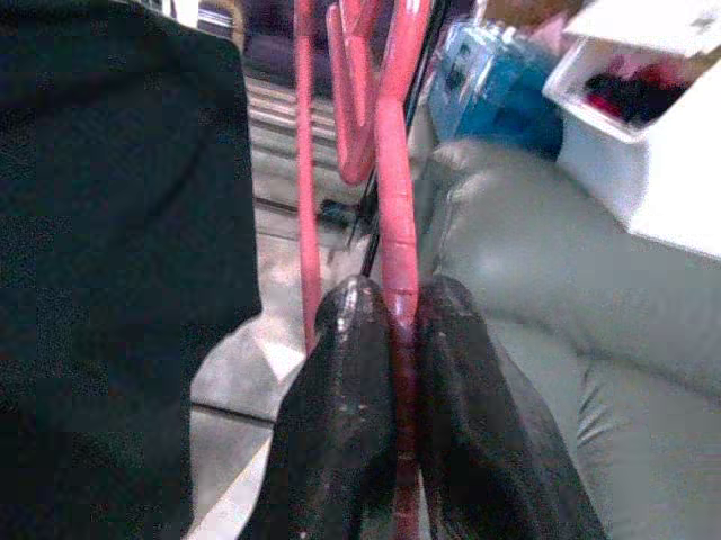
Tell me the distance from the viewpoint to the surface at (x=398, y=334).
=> 8.2 centimeters.
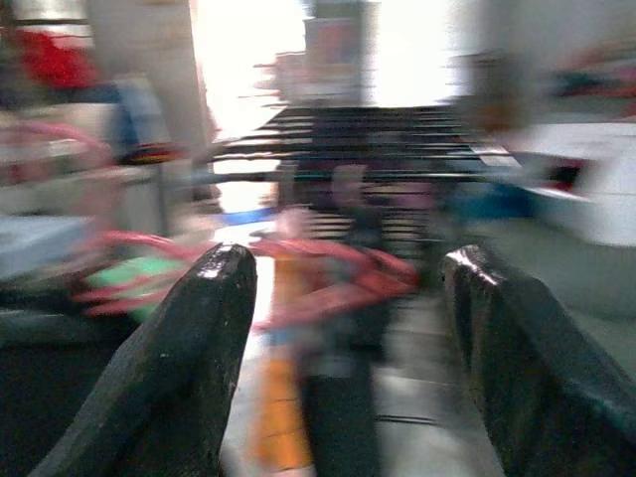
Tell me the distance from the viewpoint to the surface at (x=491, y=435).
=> 7.5 centimeters.
